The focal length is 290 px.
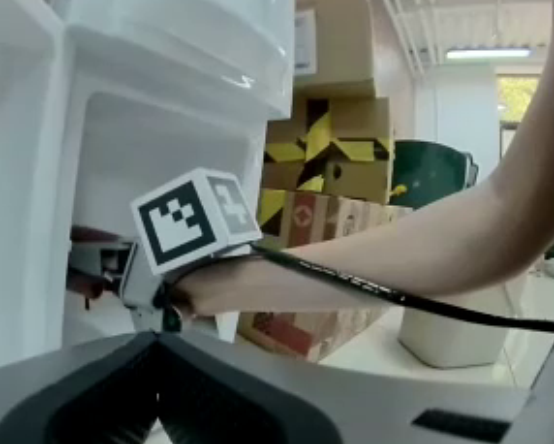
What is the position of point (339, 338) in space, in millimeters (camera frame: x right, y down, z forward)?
(138, 239, 628)

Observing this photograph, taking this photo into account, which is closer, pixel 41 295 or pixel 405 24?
pixel 41 295

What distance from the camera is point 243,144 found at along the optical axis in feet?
1.242

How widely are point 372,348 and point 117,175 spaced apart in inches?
25.23

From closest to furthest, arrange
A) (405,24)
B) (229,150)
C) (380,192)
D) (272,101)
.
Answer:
(272,101) → (229,150) → (380,192) → (405,24)

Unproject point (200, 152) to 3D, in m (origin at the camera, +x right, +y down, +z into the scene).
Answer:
(-0.108, -0.103, 0.412)

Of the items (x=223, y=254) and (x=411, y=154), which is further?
(x=411, y=154)

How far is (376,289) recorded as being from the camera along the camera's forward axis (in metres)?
0.221

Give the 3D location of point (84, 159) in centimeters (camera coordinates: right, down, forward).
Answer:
(-25.9, -8.4, 33.2)

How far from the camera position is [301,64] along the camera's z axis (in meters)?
0.591

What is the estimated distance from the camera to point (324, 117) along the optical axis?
0.681 m

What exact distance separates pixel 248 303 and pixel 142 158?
0.306 meters

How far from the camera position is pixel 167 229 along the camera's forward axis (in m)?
0.202

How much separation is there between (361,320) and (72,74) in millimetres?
740

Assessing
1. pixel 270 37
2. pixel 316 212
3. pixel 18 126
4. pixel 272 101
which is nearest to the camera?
pixel 18 126

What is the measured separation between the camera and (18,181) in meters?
0.127

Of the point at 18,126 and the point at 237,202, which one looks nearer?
the point at 18,126

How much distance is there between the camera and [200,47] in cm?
22.1

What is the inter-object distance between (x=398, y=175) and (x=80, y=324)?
7.004 ft

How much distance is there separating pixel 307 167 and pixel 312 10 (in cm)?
35.1

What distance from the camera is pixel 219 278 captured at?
0.229 meters

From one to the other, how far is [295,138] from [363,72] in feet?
0.703

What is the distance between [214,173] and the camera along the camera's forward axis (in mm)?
224
